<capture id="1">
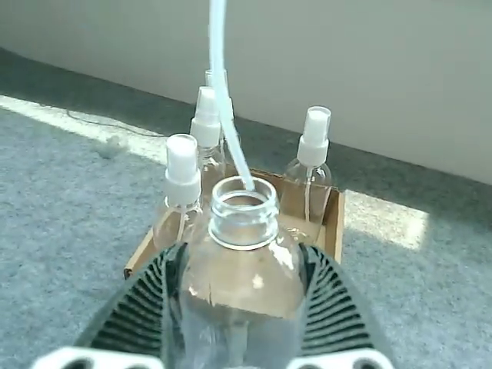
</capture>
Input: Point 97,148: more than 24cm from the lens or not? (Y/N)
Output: Y
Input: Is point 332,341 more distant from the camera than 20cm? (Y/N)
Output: N
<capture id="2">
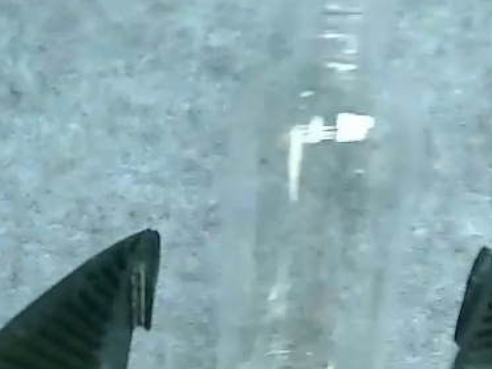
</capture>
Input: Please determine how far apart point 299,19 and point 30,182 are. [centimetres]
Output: 8.1cm
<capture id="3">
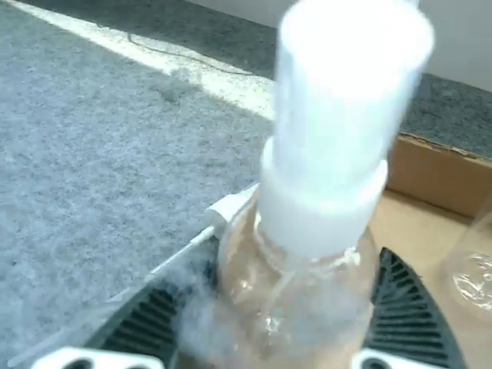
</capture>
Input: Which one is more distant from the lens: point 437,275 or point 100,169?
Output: point 100,169
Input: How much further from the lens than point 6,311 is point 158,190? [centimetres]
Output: 5.6cm
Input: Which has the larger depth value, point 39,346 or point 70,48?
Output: point 70,48
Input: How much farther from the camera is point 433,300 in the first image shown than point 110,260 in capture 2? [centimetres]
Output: 19.3cm
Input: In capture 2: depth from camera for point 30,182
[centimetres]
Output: 15.5cm
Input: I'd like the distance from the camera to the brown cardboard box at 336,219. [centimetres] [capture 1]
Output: 31.9cm
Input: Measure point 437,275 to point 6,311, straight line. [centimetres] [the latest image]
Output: 21.1cm
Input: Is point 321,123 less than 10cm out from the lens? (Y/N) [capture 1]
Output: N
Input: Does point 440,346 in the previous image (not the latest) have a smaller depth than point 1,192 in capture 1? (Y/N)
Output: Y
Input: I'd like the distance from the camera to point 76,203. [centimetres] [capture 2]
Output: 15.8cm
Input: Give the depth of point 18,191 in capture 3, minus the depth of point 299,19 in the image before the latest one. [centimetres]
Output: 7.1cm
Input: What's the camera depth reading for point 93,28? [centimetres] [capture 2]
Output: 13.8cm
